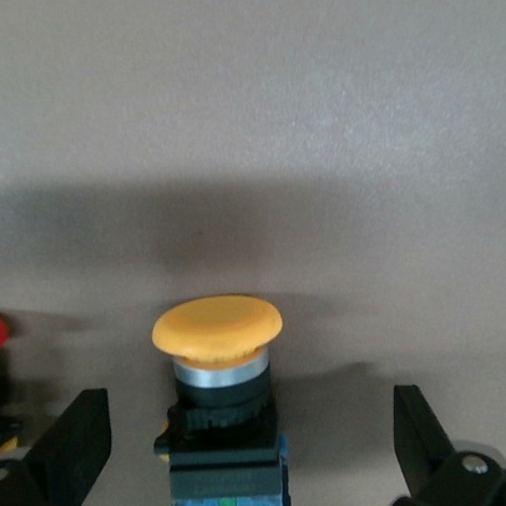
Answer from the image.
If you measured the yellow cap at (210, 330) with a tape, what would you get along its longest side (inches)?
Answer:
1.5 in
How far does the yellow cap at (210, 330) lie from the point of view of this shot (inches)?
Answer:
5.5 in
